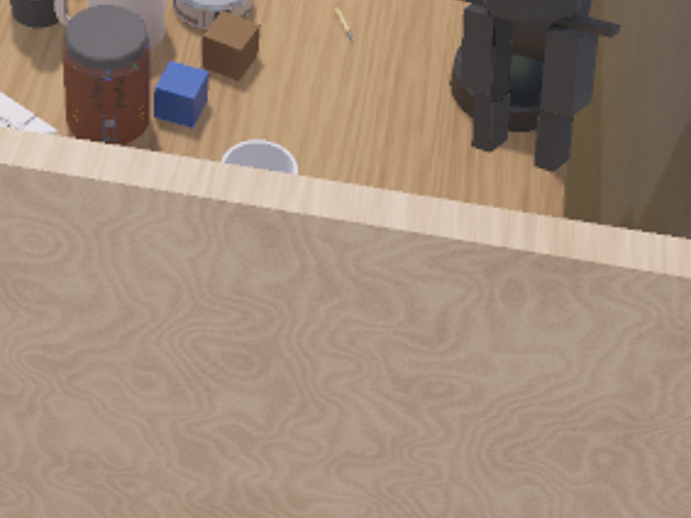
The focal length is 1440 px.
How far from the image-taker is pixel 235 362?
26.02 inches

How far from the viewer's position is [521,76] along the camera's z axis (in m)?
1.424

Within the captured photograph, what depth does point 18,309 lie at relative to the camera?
2.134 feet

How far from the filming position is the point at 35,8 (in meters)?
1.454

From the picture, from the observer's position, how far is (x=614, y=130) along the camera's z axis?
5.619 ft

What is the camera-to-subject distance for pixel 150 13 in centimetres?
143.0

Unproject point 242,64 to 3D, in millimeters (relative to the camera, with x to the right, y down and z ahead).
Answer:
(-104, -197, 1446)

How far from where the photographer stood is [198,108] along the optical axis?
4.616 feet

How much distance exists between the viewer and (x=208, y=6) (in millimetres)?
1472

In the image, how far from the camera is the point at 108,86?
51.59 inches
